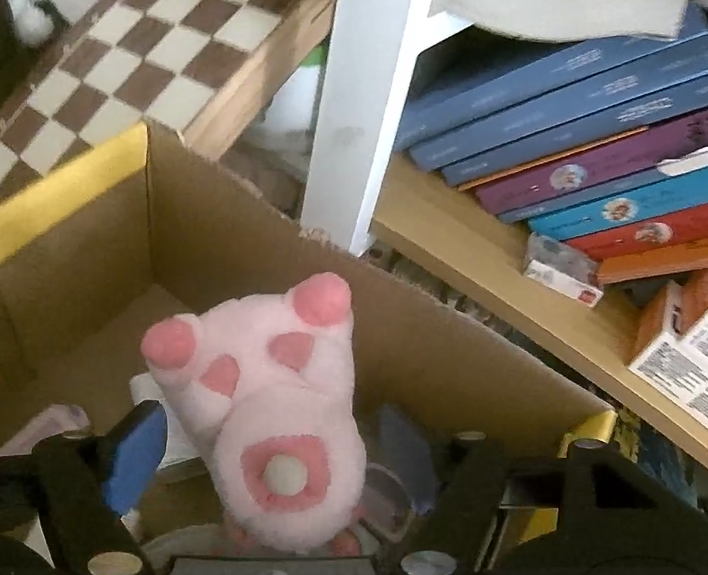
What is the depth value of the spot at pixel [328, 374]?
188 mm
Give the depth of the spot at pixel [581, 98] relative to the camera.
280 mm
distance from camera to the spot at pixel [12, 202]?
177 mm
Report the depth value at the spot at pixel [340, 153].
286 mm
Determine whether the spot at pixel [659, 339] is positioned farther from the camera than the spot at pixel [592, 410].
yes
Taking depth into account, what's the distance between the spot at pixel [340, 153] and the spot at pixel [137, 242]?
121 mm
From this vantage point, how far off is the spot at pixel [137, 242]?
269 mm
